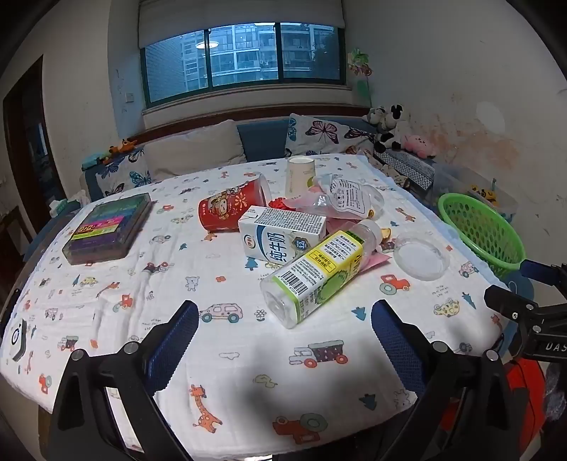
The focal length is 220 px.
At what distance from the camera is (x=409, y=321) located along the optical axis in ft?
0.689

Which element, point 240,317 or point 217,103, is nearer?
point 240,317

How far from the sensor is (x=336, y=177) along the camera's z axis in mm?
320

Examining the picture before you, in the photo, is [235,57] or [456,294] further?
[235,57]

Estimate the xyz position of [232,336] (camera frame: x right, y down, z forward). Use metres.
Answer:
(-0.054, 0.102, 0.216)

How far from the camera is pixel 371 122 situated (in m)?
1.308

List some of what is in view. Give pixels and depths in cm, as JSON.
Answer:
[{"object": "tipped red cup", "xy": [232, 209], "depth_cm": 32.4}, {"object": "milk carton", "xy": [280, 236], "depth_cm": 26.4}, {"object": "plastic bottle", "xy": [315, 273], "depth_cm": 20.7}]

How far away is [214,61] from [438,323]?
2387mm

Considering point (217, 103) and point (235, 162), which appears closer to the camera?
point (235, 162)

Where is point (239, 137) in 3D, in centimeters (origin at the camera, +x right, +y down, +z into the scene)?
(-26.7, -63.4, 120.2)

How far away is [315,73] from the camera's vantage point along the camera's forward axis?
1.724 meters

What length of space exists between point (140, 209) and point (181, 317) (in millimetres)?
443

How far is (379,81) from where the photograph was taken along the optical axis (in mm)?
1289

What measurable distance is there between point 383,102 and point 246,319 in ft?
6.081

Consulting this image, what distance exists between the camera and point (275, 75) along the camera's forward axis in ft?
5.533

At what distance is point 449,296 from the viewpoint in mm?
226

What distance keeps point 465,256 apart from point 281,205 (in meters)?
0.328

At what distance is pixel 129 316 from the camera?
0.741 feet
